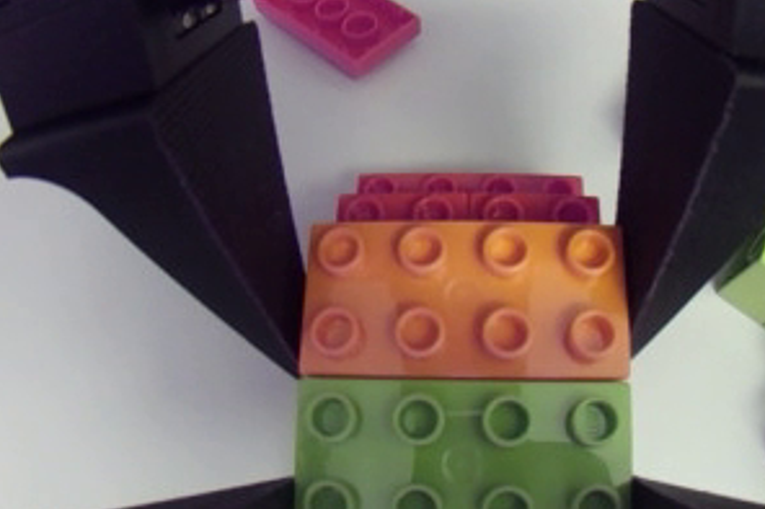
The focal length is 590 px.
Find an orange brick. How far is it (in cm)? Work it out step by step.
Position in the image: (445, 301)
Edges: (306, 301), (624, 301)
Size in pixels = 624 - 306 = 318 px
Physical size ~ 6.8 cm
Distance from the camera = focal length * physical size / size in pixels = 590 * 6.8 / 318 = 12.6 cm
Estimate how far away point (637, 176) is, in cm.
11.0
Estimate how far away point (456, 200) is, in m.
0.149
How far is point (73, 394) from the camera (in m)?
0.163
